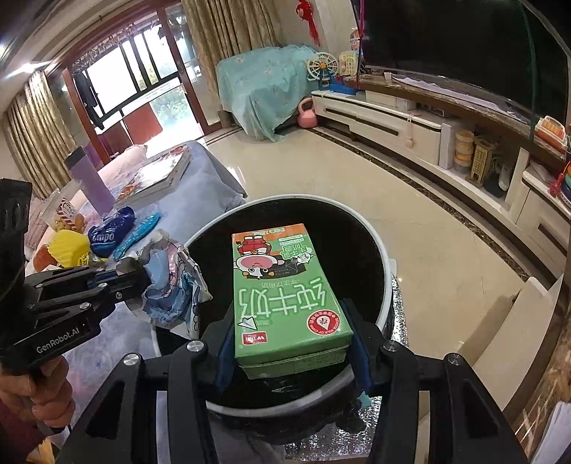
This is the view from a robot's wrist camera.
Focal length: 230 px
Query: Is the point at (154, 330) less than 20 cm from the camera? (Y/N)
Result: Y
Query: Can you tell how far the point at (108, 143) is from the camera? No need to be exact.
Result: That's 261 cm.
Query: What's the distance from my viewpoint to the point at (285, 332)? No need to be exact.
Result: Somewhere near 8 cm.
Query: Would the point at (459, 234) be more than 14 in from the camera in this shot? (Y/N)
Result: Y
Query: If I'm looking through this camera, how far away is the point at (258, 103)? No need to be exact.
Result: The camera is 150 cm from the point at (258, 103).
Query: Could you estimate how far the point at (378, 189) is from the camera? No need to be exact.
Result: It's 98 cm away.
